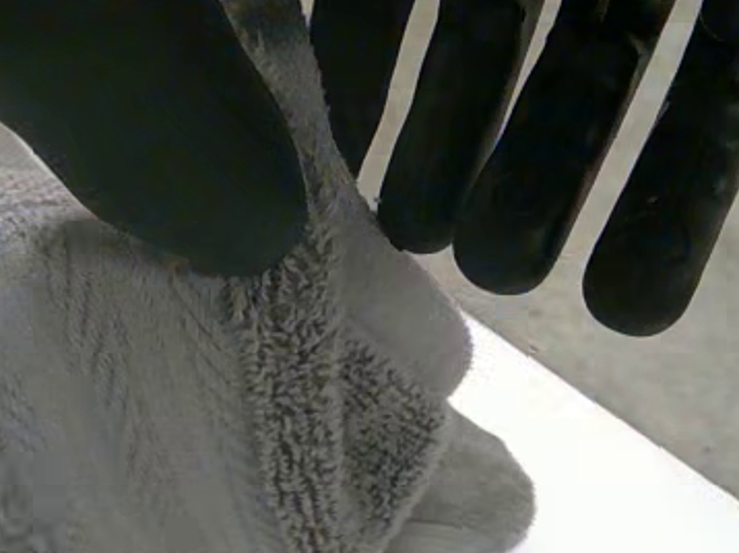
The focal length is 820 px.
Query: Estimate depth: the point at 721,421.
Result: 59.7 cm
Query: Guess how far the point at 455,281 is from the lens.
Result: 68.5 cm
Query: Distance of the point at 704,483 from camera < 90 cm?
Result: yes
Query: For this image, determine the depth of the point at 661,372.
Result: 61.3 cm
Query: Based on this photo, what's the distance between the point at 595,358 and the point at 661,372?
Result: 5.1 cm
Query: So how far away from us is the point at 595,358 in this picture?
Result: 63.6 cm
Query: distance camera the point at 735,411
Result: 59.1 cm
